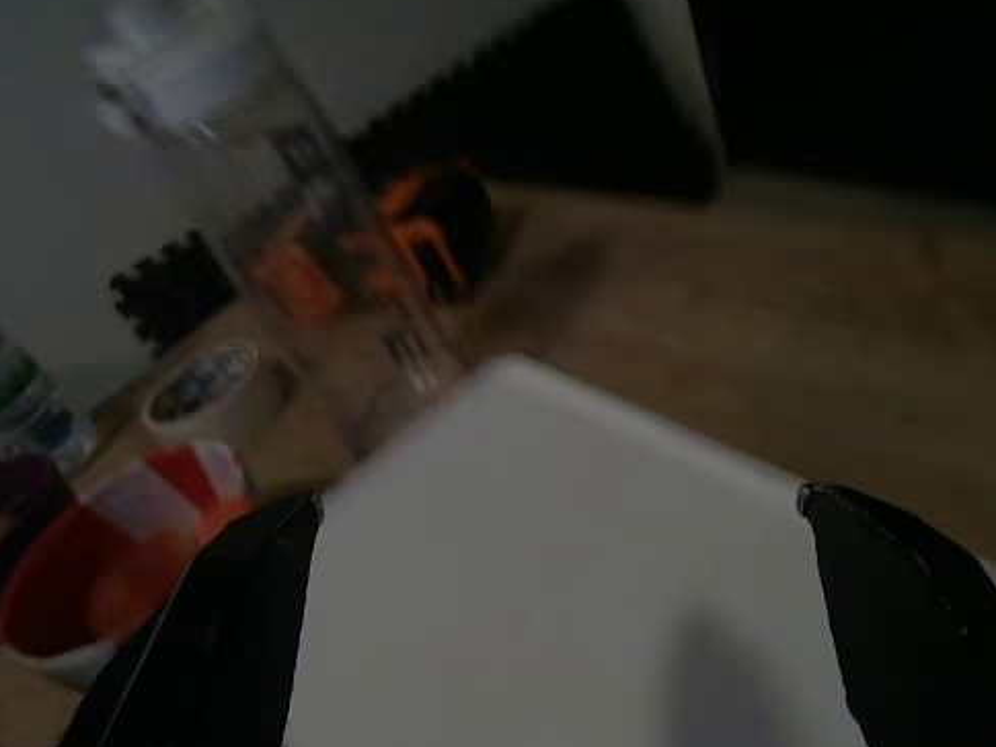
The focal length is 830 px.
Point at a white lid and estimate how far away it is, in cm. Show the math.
Location: (183, 56)
Edges: (93, 73), (262, 28)
Apparent size = sqrt((262 - 93)^2 + (73 - 28)^2) = 175 px
Actual size ≈ 7.4 cm
Distance = focal length * actual size / apparent size = 830 * 7.4 / 175 = 35.1 cm
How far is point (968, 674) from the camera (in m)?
0.072
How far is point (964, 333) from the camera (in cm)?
36.8
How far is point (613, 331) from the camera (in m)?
0.472
